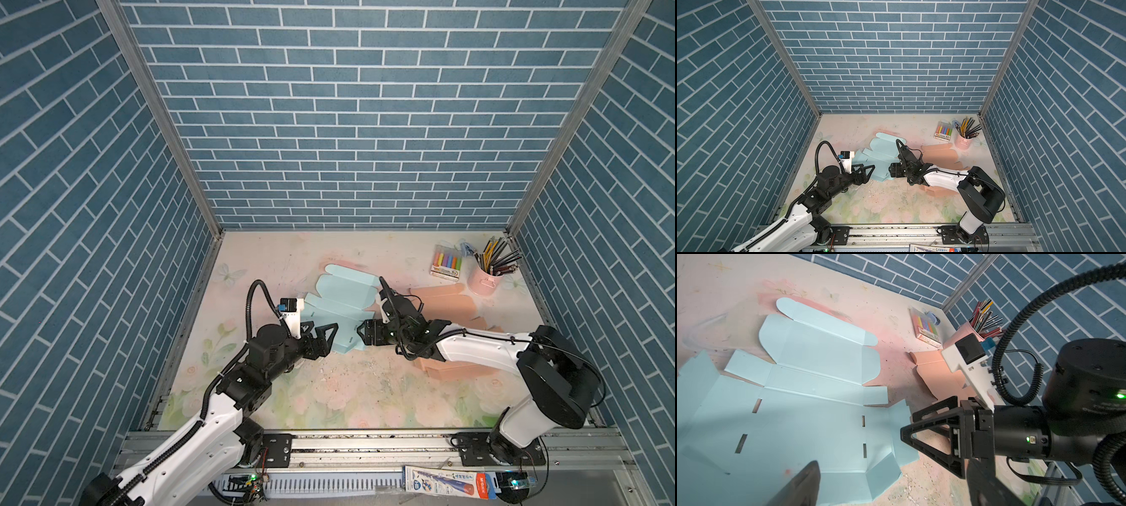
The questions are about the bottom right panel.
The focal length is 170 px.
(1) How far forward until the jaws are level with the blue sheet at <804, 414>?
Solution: Around 13.2 centimeters to go.
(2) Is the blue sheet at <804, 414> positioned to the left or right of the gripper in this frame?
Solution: Should be left.
